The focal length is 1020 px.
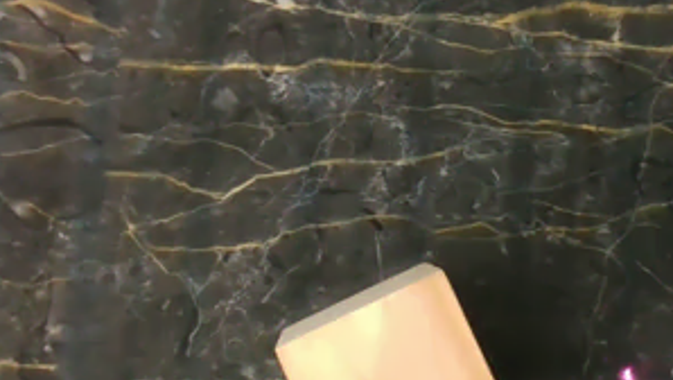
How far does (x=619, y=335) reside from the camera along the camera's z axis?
37.5 centimetres

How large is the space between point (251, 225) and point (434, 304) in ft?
0.290

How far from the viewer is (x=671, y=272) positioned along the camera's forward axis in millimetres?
377

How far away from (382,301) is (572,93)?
121 millimetres

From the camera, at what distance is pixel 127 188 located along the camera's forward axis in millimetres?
373

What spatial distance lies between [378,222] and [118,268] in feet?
0.311

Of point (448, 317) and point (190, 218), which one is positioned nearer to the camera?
point (448, 317)

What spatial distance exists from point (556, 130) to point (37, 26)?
7.67 inches

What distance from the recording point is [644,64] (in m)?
0.379

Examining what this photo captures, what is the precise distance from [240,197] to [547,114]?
0.118 meters

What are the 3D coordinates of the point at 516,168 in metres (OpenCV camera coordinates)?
(0.067, -0.008, 0.377)

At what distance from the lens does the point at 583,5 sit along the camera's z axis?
379 mm

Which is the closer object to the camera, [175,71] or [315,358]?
[315,358]

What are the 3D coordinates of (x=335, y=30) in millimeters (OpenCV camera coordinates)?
(0, -59, 377)

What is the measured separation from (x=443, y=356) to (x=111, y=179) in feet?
0.459

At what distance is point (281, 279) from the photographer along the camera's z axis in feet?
1.225

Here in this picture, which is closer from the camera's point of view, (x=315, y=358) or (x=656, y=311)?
(x=315, y=358)

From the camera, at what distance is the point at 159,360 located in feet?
1.219

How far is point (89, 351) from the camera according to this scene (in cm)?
37.1

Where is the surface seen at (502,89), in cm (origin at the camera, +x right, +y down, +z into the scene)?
(6.2, -3.8, 37.8)

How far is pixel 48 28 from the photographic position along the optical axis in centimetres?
37.5
